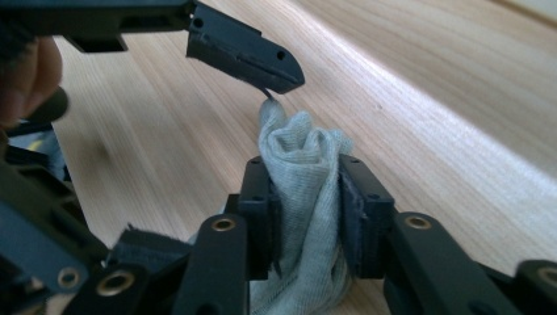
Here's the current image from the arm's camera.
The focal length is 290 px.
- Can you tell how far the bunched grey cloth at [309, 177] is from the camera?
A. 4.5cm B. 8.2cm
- B
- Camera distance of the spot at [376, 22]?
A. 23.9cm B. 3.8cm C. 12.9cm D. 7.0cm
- C
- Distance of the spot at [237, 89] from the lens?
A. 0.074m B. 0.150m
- B
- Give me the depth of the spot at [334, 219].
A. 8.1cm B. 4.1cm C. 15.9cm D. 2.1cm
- A
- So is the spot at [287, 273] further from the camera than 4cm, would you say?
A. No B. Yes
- B
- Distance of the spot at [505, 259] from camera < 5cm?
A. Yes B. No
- B
